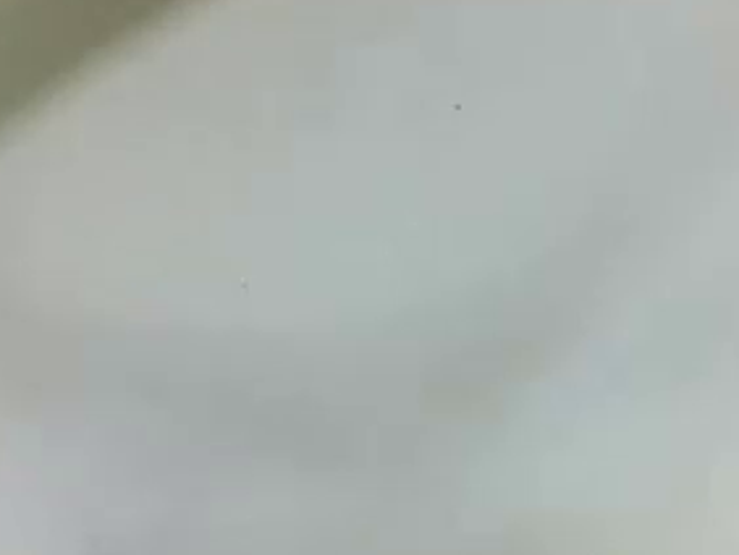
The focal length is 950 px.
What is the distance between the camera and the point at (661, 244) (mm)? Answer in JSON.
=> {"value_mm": 237}
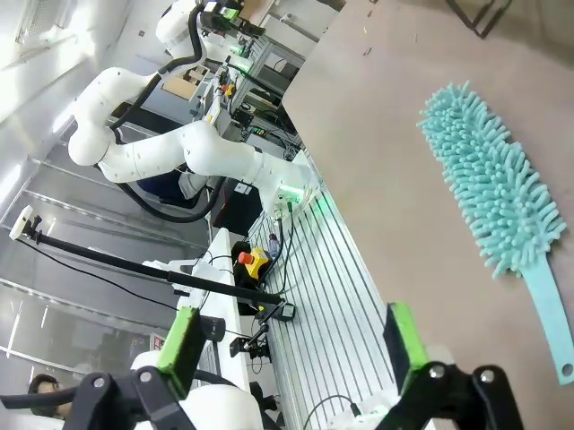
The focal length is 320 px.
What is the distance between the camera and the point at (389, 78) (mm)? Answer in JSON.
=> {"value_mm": 594}
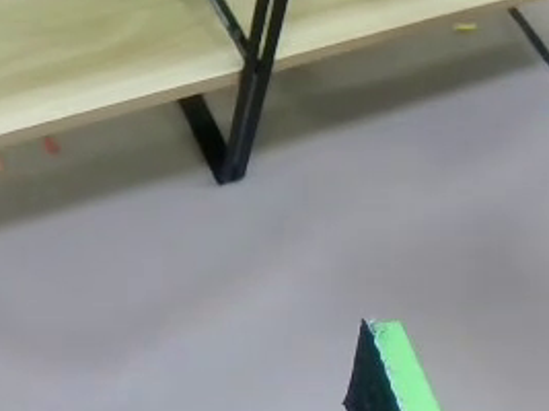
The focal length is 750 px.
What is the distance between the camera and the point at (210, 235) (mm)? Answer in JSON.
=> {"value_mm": 628}
